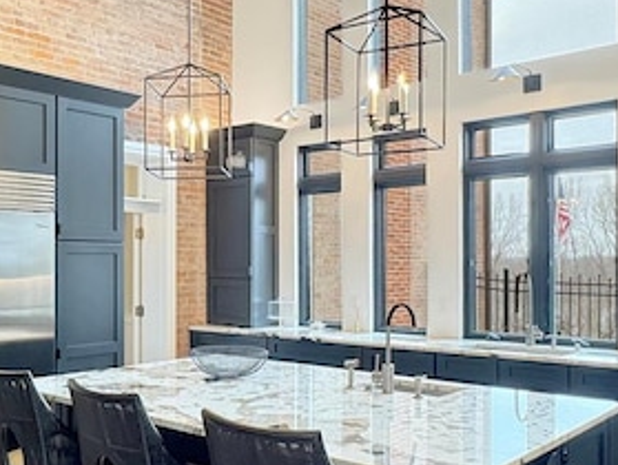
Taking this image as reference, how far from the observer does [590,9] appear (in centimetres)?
570

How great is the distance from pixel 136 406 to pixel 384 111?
1.53 m

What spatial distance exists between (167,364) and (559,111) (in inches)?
131

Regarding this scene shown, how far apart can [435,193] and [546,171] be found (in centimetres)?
84

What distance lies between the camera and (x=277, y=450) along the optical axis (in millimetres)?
2286

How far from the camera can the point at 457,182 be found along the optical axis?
618 centimetres

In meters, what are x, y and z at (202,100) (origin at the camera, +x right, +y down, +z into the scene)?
(-1.00, -1.24, 7.19)

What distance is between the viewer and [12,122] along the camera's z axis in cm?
480

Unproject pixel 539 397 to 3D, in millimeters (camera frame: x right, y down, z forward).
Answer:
(922, 665, 3387)

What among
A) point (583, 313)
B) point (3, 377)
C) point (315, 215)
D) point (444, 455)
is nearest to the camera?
point (444, 455)

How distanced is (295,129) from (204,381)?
3826 mm

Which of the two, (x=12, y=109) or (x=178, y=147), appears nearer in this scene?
(x=178, y=147)

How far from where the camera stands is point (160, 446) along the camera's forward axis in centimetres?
281

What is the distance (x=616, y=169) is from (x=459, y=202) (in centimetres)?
113

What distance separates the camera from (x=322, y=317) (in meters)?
7.12

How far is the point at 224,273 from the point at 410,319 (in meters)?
1.72

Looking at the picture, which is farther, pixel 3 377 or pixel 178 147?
pixel 178 147

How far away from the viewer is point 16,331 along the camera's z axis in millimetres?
4844

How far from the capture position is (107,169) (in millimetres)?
5547

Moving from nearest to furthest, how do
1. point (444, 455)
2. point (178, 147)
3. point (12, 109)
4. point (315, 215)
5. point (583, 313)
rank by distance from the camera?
1. point (444, 455)
2. point (178, 147)
3. point (12, 109)
4. point (583, 313)
5. point (315, 215)

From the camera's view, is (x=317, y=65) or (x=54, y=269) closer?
(x=54, y=269)

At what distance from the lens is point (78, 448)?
3.30 meters

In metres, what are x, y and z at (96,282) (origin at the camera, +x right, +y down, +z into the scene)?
(-1.53, 0.36, 5.49)
